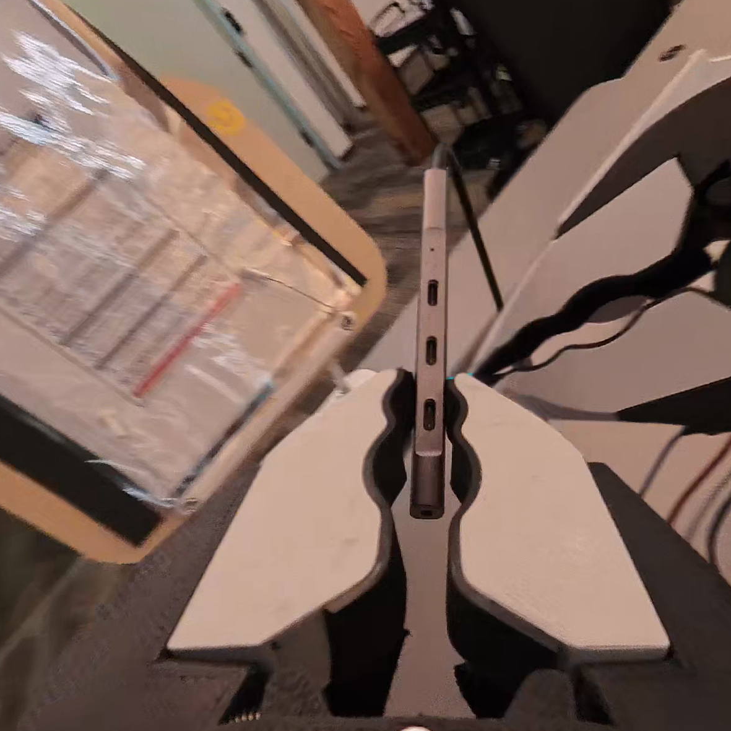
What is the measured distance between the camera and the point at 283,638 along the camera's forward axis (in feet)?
0.209

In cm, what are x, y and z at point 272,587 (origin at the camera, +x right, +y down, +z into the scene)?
(-1.3, 3.2, 7.1)

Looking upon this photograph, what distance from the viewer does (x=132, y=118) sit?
41.1cm

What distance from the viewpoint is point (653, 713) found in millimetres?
49

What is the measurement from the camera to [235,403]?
420 mm

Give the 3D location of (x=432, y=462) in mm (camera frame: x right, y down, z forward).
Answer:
(17, 24, 120)

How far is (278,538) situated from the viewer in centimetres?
7.9

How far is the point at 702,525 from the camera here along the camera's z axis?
0.894ft

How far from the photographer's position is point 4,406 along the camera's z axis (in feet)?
1.275

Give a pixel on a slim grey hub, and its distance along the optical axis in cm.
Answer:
(432, 307), 14.0 cm

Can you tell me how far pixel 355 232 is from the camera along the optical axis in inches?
17.96

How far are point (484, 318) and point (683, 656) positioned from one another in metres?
0.511
